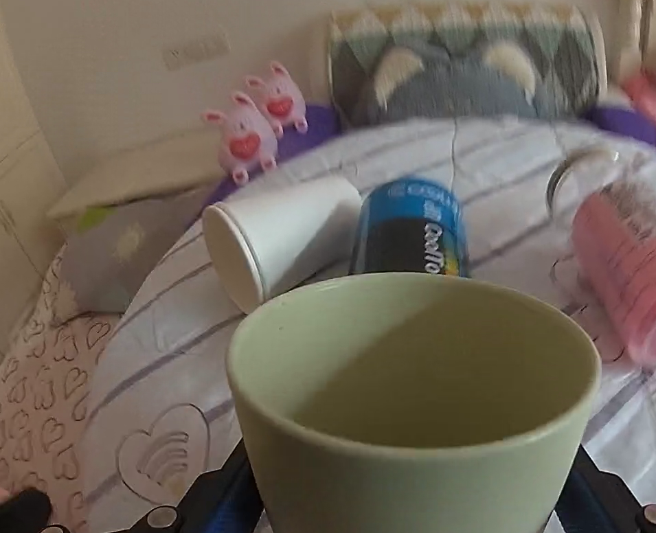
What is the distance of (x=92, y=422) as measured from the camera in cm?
23.9

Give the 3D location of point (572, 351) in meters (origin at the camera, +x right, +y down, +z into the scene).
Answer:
(0.055, 0.018, 0.083)

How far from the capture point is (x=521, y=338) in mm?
100

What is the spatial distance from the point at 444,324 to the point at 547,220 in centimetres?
21.9

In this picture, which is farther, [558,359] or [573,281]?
[573,281]

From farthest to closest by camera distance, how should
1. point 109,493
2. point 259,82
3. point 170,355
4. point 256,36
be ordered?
point 256,36, point 259,82, point 170,355, point 109,493

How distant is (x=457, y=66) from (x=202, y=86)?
0.91m

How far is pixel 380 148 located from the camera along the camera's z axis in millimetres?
425

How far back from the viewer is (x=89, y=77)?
1.41m

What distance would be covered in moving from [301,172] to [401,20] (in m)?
0.79

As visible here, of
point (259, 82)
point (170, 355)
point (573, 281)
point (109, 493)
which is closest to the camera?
point (109, 493)

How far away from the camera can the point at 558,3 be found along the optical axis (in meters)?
0.90

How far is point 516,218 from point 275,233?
0.18 meters

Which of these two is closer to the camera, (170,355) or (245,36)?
(170,355)

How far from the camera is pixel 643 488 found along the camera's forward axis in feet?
0.42

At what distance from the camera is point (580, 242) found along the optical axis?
218 millimetres

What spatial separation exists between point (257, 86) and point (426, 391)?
91.1 centimetres

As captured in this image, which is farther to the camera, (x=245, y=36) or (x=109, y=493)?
(x=245, y=36)

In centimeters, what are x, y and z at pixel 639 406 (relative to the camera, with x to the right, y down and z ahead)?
(15.2, 6.6, 15.9)

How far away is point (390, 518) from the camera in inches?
2.32

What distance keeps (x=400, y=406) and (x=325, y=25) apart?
115.0 centimetres

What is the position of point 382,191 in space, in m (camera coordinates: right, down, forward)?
(0.031, -0.045, 0.247)

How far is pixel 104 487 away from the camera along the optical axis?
0.20 metres
